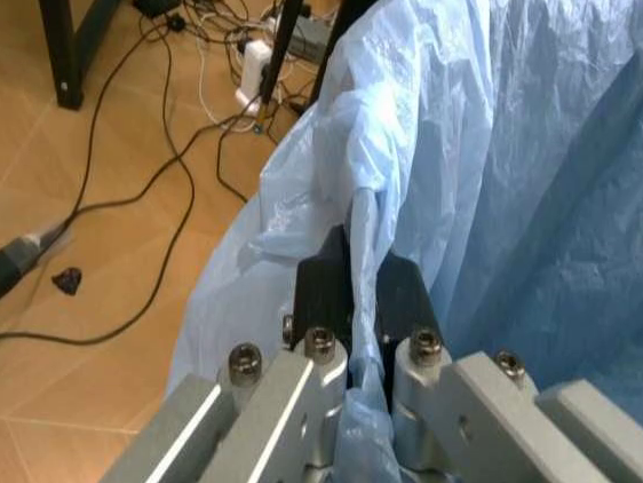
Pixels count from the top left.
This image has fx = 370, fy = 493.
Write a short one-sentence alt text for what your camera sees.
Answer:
A robot gripper pinches a thin blue plastic bag above a tiled floor strewn with black cables.
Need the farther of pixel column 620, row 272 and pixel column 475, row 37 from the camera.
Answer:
pixel column 620, row 272
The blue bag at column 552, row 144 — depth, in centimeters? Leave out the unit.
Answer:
17.1
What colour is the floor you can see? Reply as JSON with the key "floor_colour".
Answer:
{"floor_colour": "tan"}
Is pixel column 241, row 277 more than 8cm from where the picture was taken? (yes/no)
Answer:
Yes
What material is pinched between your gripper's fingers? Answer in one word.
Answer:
Plastic
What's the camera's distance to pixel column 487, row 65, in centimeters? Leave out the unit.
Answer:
14.7
